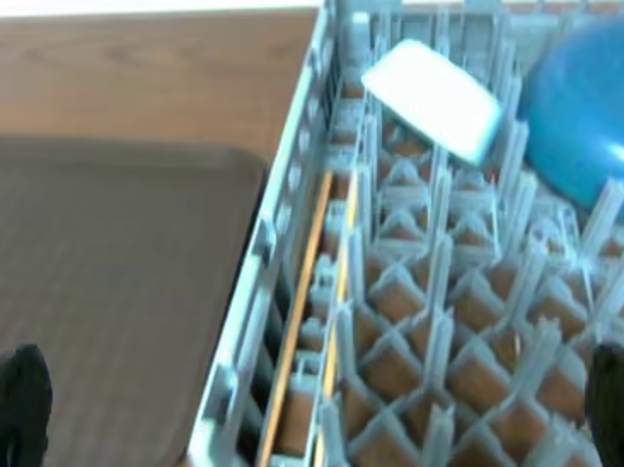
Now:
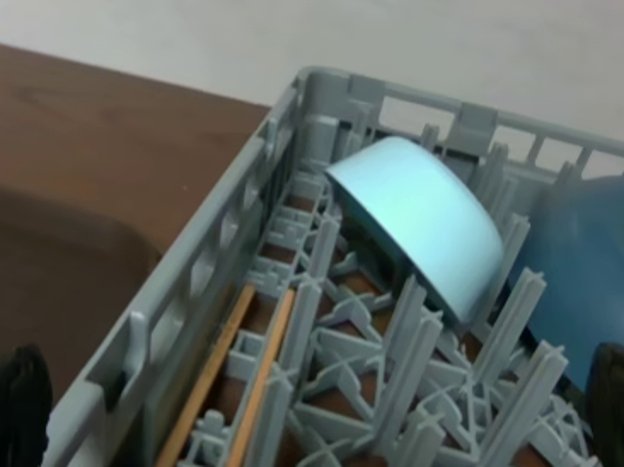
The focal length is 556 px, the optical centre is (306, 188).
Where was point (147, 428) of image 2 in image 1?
[286, 274]
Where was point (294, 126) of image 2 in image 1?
[334, 35]
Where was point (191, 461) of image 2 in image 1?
[317, 284]
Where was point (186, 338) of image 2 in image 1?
[296, 217]
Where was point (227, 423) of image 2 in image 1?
[333, 260]
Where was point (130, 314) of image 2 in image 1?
[262, 215]
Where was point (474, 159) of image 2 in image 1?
[489, 18]
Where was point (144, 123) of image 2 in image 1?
[215, 53]
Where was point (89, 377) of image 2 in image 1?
[252, 253]
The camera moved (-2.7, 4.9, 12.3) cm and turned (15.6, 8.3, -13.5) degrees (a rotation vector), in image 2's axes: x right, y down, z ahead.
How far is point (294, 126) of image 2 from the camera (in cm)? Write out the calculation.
Same point in image 1: (334, 35)
Lens distortion: small
With the camera's turn undone = (334, 35) rotated by (-15.6, -8.3, 13.5) degrees = (270, 190)
Parallax in y = 190 − 126 = 64 px
Pixels from centre = 190 − 188 = 2 px
Depth = (focal length × move down − pixels from centre × move ahead) ÷ parallax = (556 × 4.9 − 2 × 12.3) ÷ 64 = (2724.4 − 24.6) ÷ 64 = 2699.8 ÷ 64 = 42.2 cm
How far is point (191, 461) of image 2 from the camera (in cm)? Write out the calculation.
Same point in image 1: (317, 284)
Lens distortion: small
With the camera's turn undone = (317, 284) rotated by (-15.6, -8.3, 13.5) degrees = (189, 443)
Parallax in y = 443 − 461 = -18 px
Pixels from centre = 443 − 188 = 255 px
Depth = (focal length × move down − pixels from centre × move ahead) ÷ parallax = (556 × 4.9 − 255 × 12.3) ÷ (-18) = (2724.4 − 3136.5) ÷ (-18) = -412.1 ÷ (-18) = 22.9 cm
